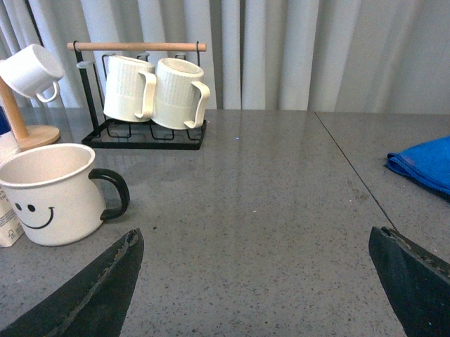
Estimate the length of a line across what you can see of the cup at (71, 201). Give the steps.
True span ≈ 11.7 cm
Edge pixels: (42, 146), (89, 234)
Span in pixels = sqrt((89 - 42)^2 + (234 - 146)^2) = 100 px
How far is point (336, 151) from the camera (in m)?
0.526
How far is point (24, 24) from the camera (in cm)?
64.4
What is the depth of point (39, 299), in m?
0.253
